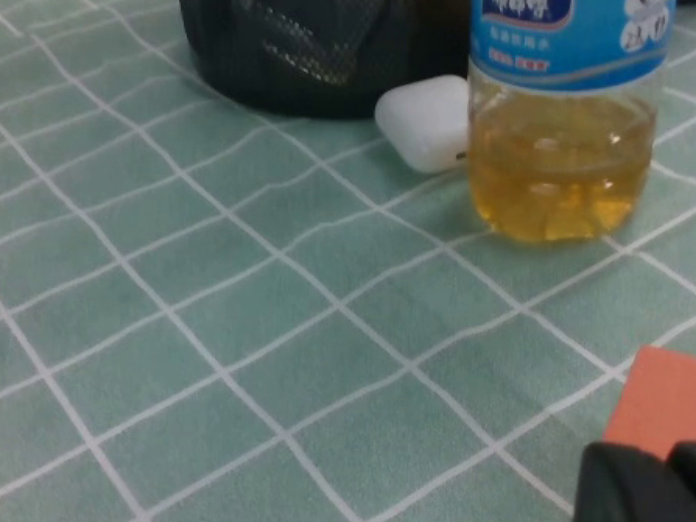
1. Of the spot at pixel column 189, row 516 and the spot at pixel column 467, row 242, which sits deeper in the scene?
the spot at pixel column 467, row 242
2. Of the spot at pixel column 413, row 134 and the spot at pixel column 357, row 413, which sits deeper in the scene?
the spot at pixel column 413, row 134
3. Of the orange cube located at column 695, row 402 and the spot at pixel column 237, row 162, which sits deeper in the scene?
the spot at pixel column 237, row 162
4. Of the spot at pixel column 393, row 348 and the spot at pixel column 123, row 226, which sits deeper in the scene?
the spot at pixel column 123, row 226
